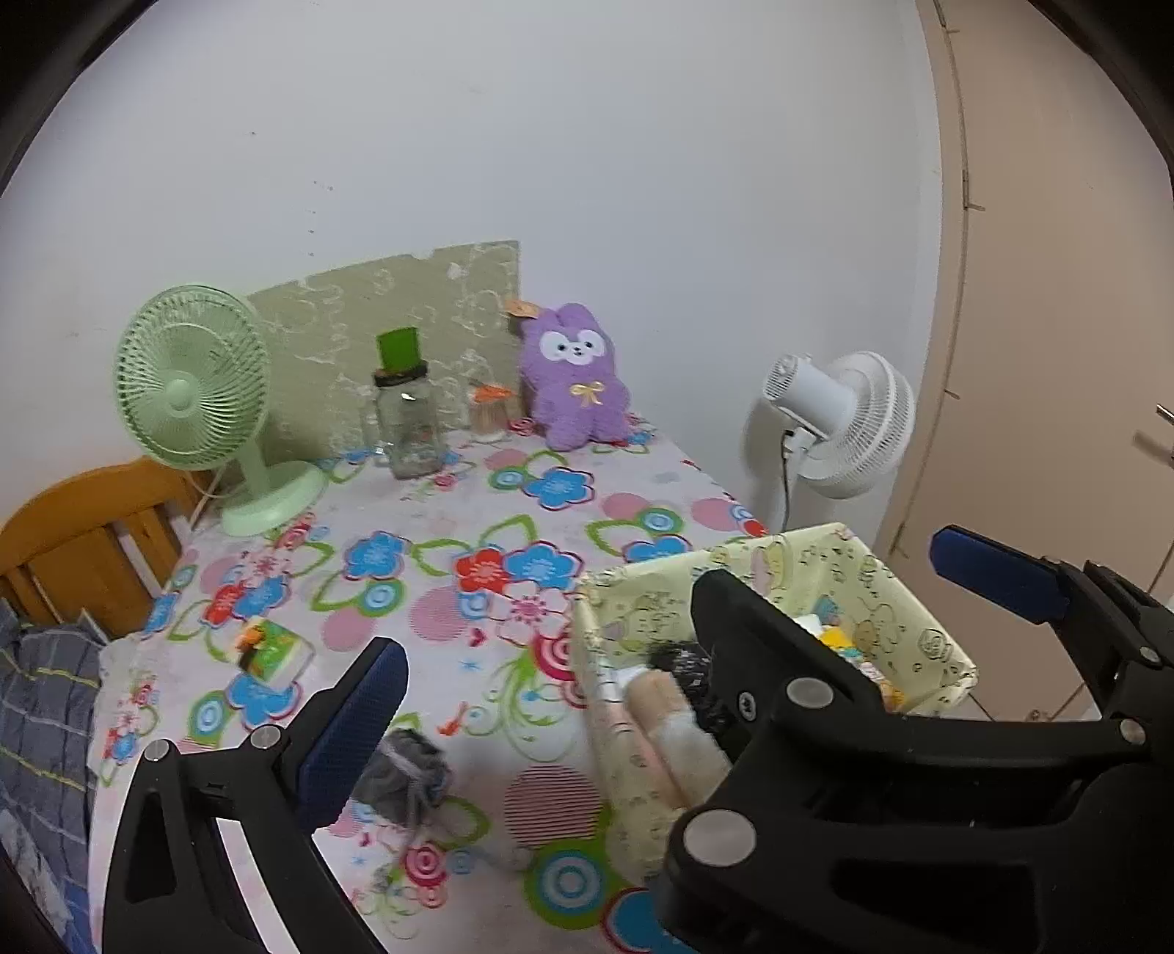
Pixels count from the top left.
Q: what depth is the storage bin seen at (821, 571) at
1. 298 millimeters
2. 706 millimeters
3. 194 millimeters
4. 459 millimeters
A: 1. 298 millimeters
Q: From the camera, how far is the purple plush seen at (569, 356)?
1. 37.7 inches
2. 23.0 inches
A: 2. 23.0 inches
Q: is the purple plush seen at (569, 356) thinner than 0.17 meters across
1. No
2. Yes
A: 2. Yes
